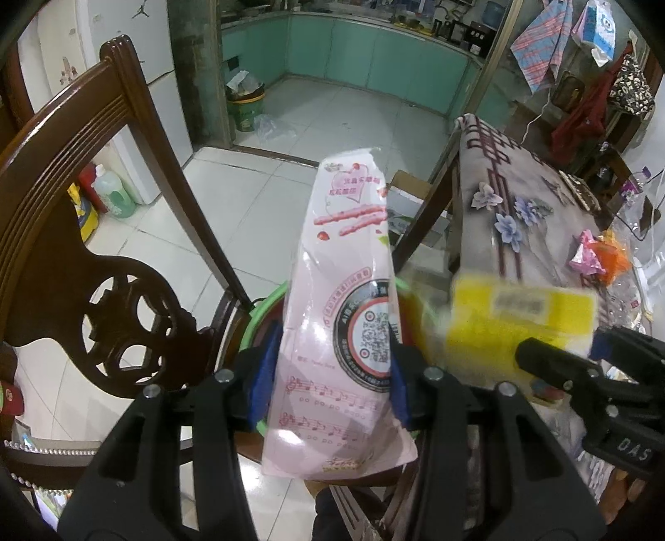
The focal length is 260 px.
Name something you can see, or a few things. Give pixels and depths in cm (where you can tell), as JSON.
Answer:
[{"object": "counter", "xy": [520, 187], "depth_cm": 37.0}, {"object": "green bowl", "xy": [266, 304], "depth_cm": 29.7}, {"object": "brown chair", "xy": [83, 249]}, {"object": "yellow carton", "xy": [520, 316]}, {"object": "crumpled pink wrapper", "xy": [586, 254]}, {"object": "pink carton", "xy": [337, 291], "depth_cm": 10.6}]

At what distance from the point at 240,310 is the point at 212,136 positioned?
4.516ft

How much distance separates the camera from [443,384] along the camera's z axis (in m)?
0.070

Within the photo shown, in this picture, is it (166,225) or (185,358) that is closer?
(185,358)

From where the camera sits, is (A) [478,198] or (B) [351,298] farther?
(A) [478,198]

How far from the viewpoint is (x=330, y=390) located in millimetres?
91

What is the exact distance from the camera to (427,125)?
1.892m

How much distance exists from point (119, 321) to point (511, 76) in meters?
1.326

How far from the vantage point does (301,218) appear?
120.2 cm

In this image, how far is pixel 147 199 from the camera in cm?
111.0

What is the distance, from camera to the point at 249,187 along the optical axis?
4.173ft

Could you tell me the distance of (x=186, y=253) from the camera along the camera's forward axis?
1.045 meters

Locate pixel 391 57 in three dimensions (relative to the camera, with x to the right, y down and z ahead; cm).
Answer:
(54.2, -182.7, 171.5)

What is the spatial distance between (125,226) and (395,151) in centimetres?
174.4

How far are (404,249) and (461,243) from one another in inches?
24.32

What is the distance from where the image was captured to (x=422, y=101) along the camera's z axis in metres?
2.012

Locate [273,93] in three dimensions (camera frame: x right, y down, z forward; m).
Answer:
(-0.505, -1.473, 1.869)

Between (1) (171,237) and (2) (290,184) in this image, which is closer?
(1) (171,237)
